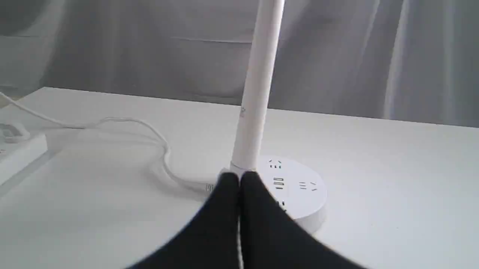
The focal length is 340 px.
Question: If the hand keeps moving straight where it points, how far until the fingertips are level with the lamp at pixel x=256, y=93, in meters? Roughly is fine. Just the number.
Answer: 0.27

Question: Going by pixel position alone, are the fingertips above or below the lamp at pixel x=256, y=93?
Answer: below

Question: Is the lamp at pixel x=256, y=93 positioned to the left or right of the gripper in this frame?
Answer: right

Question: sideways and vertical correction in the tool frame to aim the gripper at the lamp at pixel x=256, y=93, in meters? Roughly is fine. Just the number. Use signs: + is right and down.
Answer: 0.03, 0.04

